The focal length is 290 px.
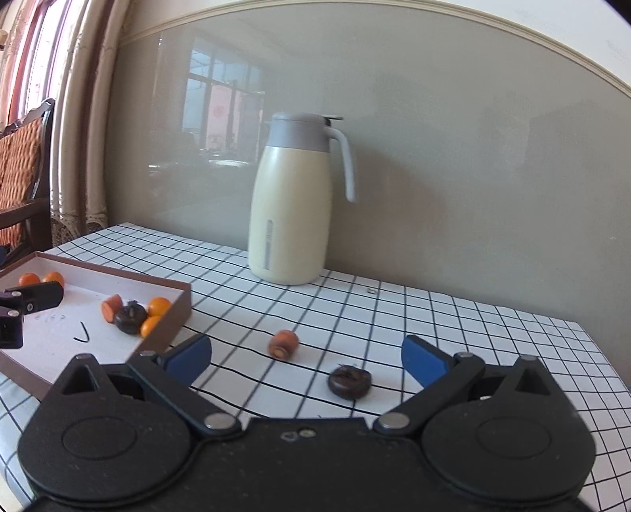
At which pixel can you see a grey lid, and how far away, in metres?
[299, 133], 0.408 metres

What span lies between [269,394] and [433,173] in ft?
1.442

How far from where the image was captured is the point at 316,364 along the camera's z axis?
1.011 ft

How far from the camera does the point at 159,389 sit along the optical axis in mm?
63

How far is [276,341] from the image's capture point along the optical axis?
301mm

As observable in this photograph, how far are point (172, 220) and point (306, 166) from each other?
1.357 feet

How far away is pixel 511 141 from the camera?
42.3cm

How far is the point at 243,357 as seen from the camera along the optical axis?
302mm

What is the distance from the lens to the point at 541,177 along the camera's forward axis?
1.380 ft

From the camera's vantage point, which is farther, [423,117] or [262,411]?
[423,117]

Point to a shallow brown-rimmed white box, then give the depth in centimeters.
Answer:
[117, 271], 34.3 centimeters

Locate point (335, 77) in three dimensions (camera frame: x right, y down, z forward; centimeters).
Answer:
(3.8, -33.5, 47.9)

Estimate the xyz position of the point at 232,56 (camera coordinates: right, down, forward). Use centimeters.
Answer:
(-17.4, -43.1, 51.2)

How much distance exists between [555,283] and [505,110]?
35.6 centimetres

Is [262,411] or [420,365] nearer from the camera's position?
[420,365]

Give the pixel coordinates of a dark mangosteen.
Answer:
(131, 317)

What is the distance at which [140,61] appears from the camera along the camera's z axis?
56.6 cm

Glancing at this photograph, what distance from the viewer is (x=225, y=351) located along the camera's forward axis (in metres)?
0.305

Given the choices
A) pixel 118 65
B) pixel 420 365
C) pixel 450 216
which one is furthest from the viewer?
pixel 118 65

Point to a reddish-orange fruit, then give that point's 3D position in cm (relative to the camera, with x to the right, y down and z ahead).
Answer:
[112,308], at (-24.6, 6.1, 29.3)

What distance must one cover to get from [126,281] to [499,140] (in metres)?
0.645
